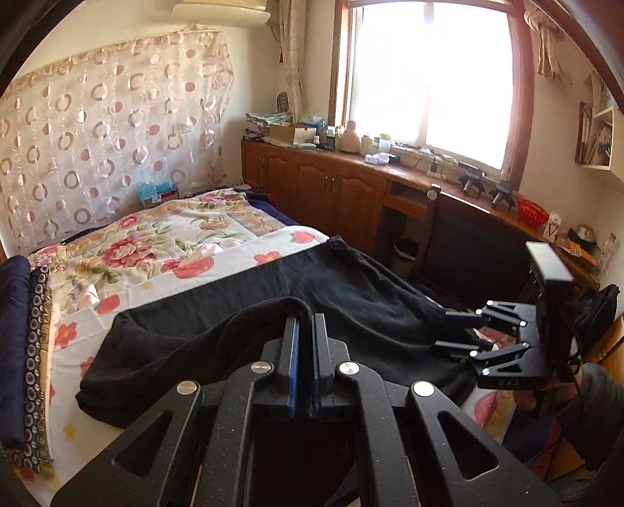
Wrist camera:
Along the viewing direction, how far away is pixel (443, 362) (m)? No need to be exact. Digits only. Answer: 0.2
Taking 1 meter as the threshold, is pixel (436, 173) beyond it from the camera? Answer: yes
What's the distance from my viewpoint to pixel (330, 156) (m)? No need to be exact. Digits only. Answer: 1.4
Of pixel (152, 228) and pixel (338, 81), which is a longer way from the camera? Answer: pixel (338, 81)
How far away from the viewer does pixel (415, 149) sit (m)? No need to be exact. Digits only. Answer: 1.3
